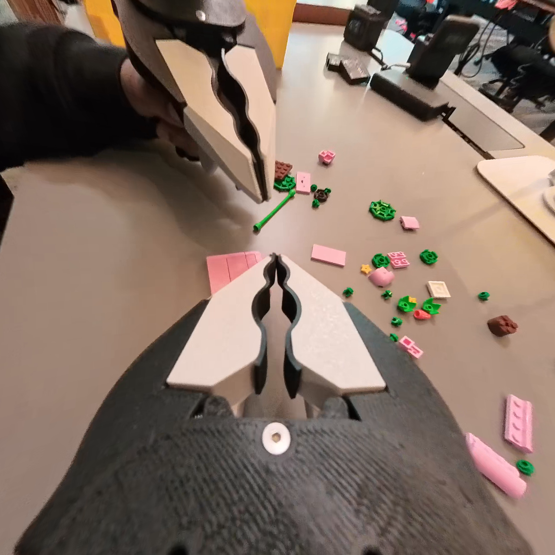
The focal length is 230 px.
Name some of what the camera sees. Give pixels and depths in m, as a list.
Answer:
- pink tiled assembly (229,268): 0.193 m
- brown brick (502,325): 0.196 m
- flat pink tile (328,255): 0.220 m

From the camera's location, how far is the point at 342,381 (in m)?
0.065

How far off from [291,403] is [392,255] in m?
0.163

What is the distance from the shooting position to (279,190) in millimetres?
259

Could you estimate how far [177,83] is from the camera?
131 mm

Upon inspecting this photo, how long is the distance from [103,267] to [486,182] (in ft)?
1.529

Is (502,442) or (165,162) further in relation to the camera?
(165,162)

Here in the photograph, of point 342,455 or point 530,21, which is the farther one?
point 530,21

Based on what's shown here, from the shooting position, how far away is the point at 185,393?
0.063m

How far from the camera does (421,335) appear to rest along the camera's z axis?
0.193 metres

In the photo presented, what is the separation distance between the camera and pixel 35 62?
0.666ft

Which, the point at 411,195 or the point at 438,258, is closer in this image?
the point at 438,258

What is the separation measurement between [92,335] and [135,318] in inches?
1.10

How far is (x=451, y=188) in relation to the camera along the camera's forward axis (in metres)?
0.304

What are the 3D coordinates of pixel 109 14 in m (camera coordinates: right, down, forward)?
(-0.225, -0.352, 0.312)

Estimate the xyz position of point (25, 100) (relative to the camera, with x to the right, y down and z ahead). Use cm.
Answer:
(-22.8, -16.0, 21.1)

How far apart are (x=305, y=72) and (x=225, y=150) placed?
1.410 ft

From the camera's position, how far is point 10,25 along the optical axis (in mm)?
205
